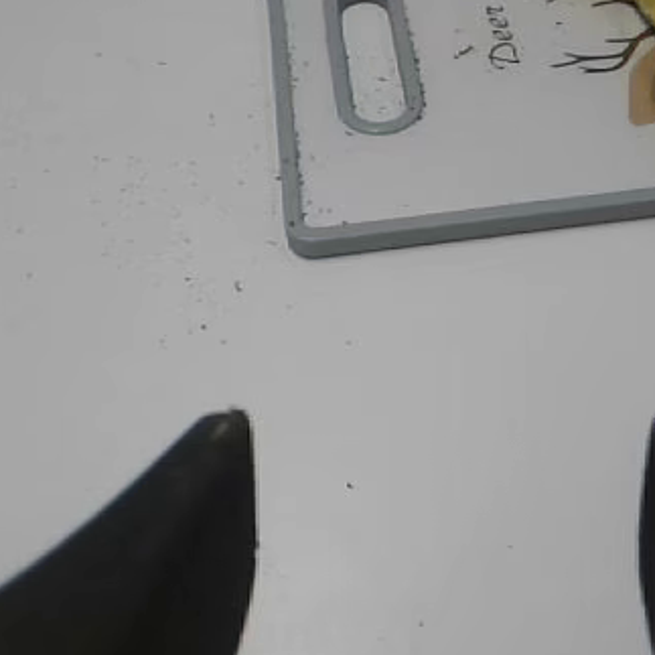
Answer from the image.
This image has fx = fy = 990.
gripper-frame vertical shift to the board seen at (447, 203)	down by 0.07 meters
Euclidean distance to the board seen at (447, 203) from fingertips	0.30 meters
